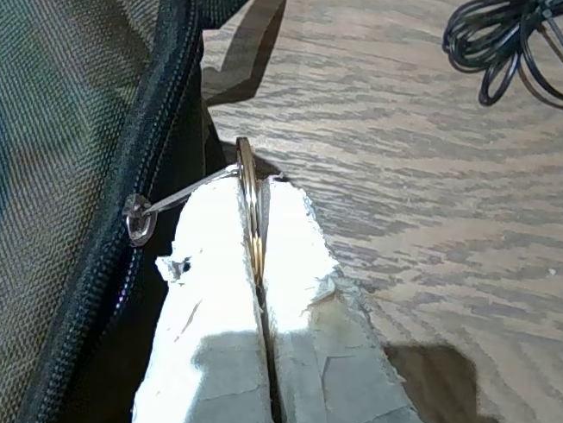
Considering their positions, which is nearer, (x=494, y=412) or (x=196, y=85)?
(x=196, y=85)

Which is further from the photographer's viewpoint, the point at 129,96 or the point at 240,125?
the point at 240,125

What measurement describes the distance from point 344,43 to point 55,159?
0.760 ft

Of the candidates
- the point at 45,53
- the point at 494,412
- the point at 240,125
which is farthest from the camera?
the point at 240,125

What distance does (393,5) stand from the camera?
33.3 cm

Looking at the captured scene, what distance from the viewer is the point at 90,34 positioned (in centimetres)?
14.4

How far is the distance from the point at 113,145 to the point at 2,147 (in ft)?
0.096

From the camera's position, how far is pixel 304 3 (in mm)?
335

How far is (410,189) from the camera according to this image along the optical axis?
12.28 inches

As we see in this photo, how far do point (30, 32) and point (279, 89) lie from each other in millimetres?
197

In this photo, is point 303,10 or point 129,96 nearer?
point 129,96

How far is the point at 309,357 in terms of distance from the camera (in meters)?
0.083

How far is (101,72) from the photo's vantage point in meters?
0.142

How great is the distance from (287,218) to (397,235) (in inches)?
8.09

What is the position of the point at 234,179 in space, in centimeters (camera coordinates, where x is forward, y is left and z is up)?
(11.6, 1.0, 0.7)

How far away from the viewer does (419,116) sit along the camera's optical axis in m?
0.321

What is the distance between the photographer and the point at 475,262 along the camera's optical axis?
30.3cm

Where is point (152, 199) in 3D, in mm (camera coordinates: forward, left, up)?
(142, 34, 3)

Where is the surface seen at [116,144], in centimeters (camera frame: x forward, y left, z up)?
(14.0, 4.3, 1.7)

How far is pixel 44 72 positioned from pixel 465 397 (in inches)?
9.84

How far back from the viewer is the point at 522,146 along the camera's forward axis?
316 mm

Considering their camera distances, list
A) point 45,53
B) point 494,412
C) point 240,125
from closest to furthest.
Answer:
point 45,53, point 494,412, point 240,125
